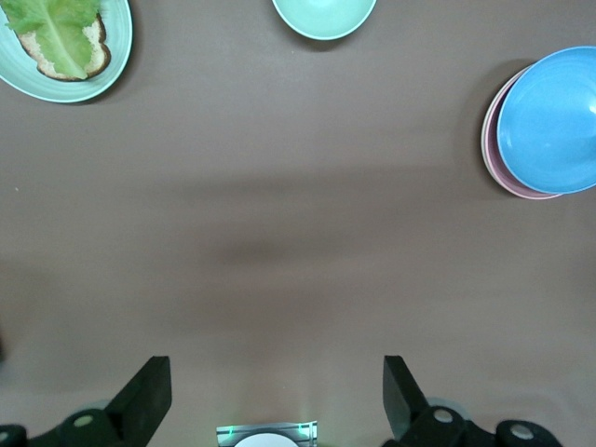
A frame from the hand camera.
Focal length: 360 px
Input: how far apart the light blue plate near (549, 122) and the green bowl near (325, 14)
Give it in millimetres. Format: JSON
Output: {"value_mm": 369}
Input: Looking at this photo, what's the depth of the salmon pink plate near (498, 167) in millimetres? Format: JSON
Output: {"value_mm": 546}
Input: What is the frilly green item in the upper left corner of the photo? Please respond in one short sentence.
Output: It is a leaf of lettuce.
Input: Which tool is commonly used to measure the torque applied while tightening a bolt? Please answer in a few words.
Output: A torque wrench.
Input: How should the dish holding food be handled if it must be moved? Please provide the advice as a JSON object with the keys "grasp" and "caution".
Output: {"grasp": "Hold the dish securely by its rim without touching the food.", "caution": "Keep it level and move it slowly so that the food does not slide off."}
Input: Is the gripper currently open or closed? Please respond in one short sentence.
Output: The gripper is open.
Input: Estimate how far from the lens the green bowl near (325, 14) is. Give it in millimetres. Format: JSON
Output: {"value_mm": 470}
